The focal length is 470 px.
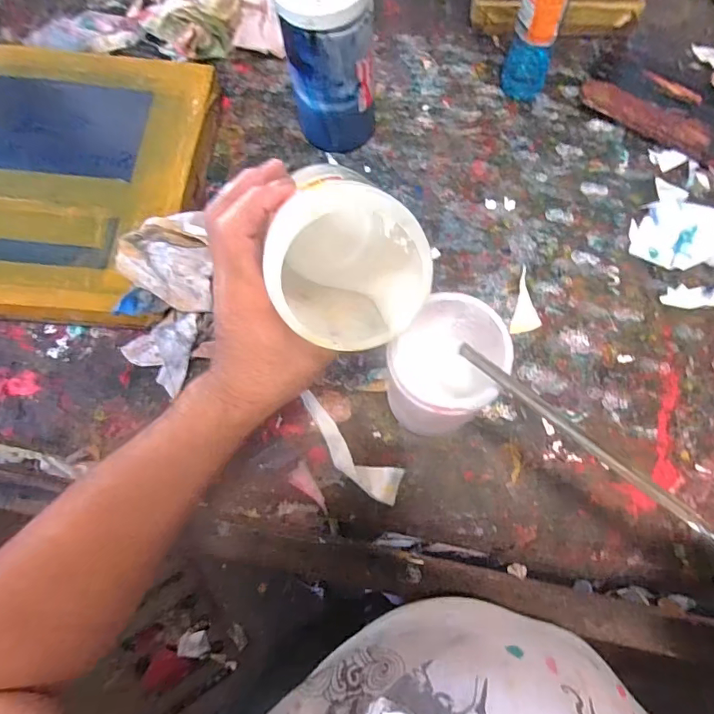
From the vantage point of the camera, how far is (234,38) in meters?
0.653

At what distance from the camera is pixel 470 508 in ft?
1.509

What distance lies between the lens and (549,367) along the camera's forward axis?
49.2 cm

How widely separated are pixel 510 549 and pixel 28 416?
0.515 meters

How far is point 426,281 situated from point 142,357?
363 mm

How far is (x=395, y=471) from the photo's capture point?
1.535ft

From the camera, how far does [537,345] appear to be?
1.645ft

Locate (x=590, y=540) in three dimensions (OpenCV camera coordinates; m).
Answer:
(0.236, 0.185, 0.441)

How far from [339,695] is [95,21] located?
0.863 m

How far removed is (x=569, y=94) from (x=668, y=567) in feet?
1.959

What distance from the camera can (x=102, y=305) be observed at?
0.522 m

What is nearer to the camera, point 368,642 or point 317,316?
point 317,316

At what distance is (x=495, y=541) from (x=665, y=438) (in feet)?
0.698

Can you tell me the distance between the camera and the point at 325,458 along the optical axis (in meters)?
0.484

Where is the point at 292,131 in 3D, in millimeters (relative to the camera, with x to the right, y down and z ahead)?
(-77, -289, 617)

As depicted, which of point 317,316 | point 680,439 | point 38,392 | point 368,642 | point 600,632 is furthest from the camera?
point 38,392

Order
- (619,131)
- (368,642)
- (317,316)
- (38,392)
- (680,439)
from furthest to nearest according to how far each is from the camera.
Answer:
(619,131) > (38,392) > (680,439) > (368,642) > (317,316)

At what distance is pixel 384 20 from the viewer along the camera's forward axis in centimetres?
67.5

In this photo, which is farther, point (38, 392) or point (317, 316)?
point (38, 392)

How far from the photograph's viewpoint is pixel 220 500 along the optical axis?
472mm

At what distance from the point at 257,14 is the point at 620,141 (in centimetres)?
50.1

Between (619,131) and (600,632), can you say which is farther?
(619,131)

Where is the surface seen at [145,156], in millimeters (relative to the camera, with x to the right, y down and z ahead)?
(-231, -224, 559)
